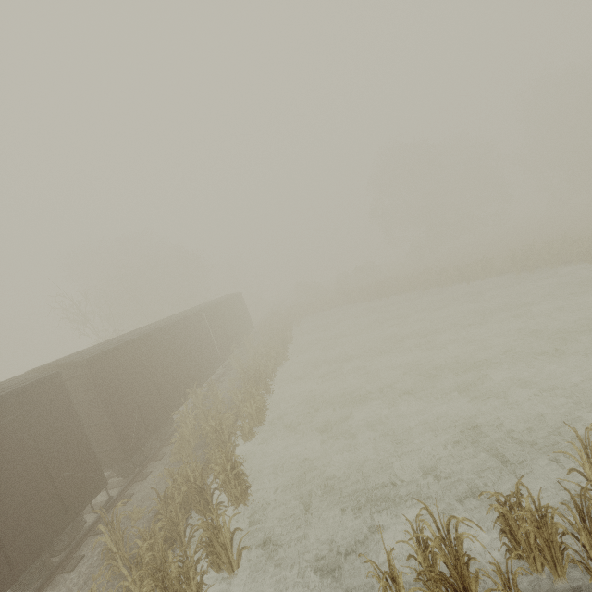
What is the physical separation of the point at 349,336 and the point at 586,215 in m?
32.7

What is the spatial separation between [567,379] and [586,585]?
7084mm

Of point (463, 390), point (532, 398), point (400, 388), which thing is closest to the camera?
point (532, 398)

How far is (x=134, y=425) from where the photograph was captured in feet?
34.2

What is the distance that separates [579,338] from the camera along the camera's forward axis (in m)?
12.0

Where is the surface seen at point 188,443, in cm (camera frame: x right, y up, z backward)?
(-435, -595, -1195)

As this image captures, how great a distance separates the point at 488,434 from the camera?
8.60m

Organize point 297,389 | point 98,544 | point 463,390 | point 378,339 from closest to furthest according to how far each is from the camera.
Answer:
point 98,544, point 463,390, point 297,389, point 378,339

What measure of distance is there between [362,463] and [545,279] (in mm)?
18442

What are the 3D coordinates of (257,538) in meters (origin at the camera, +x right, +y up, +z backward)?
(-1.00, -6.35, -7.74)

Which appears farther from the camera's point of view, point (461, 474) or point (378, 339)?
point (378, 339)

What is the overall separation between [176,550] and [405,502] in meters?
6.24

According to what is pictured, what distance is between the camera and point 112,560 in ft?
24.6

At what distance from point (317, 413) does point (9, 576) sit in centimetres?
992

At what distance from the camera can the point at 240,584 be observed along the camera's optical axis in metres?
6.68

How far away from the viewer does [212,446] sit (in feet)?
38.3

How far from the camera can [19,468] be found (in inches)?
269

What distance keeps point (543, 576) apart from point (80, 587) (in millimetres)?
9693

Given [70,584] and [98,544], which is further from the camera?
[98,544]

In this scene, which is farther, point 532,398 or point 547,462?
point 532,398

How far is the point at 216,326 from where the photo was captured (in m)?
19.8
